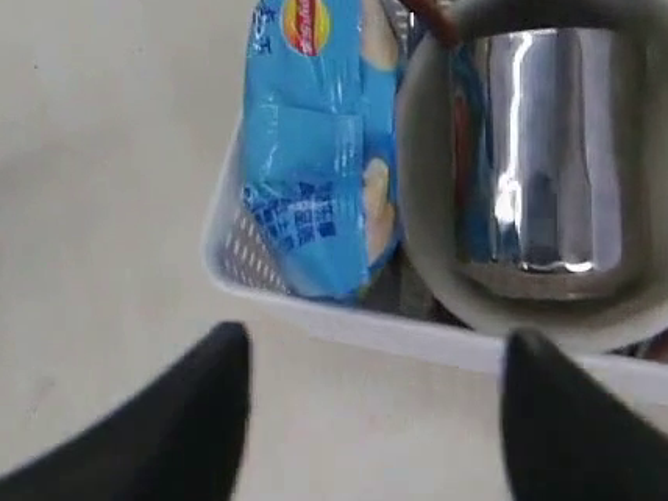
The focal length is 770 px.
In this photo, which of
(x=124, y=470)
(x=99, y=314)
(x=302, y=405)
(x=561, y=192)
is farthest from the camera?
(x=99, y=314)

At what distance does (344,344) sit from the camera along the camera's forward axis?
335mm

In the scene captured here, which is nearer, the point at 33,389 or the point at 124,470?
the point at 124,470

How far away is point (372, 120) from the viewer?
9.82 inches

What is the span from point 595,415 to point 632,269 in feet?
0.536

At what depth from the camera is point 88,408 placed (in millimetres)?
347

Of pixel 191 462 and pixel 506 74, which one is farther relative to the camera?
pixel 506 74

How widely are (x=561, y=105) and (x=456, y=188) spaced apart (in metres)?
0.046

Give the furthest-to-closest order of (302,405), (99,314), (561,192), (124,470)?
(99,314) > (302,405) > (561,192) > (124,470)

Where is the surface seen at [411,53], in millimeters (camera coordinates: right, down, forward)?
(28, -72, 276)

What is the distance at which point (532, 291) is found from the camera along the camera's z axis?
0.797 ft

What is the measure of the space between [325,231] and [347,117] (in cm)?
3.7

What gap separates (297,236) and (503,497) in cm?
14.0

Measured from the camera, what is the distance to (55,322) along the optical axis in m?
0.366

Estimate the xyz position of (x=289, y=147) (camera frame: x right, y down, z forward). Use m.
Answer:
(-0.014, -0.032, 0.241)

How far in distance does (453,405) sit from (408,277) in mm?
55

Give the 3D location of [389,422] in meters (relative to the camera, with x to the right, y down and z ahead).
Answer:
(0.023, 0.069, 0.320)

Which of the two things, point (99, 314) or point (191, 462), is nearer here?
point (191, 462)

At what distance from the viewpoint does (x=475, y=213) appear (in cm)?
25.0

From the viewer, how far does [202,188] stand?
37.6 centimetres

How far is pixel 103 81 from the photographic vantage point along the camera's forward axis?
1.347 feet

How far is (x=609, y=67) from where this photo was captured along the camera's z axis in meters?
0.236

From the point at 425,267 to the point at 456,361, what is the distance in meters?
0.051
